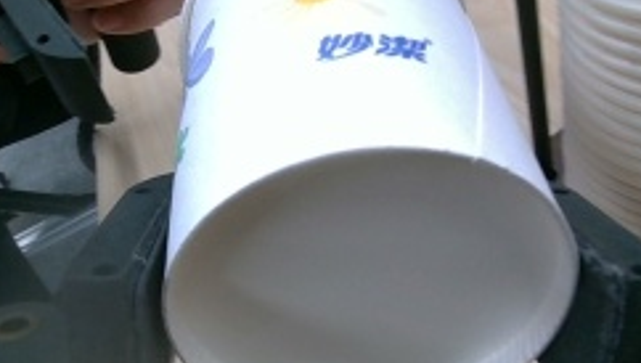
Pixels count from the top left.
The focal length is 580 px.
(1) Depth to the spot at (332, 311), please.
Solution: Approx. 6.7 centimeters.
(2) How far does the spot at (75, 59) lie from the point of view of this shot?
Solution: Approx. 11.9 centimeters.
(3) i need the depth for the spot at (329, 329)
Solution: Approx. 6.9 centimeters.
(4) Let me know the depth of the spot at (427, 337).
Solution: Approx. 7.1 centimeters.
